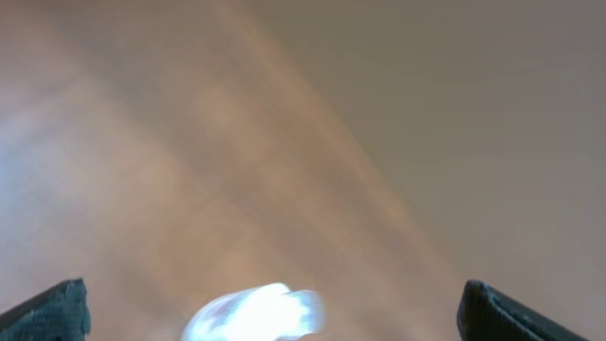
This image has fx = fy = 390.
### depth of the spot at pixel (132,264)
33.4 cm

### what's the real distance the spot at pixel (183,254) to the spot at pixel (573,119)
46.0 cm

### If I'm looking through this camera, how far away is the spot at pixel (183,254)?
37.0 cm

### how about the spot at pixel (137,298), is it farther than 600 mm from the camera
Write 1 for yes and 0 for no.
0

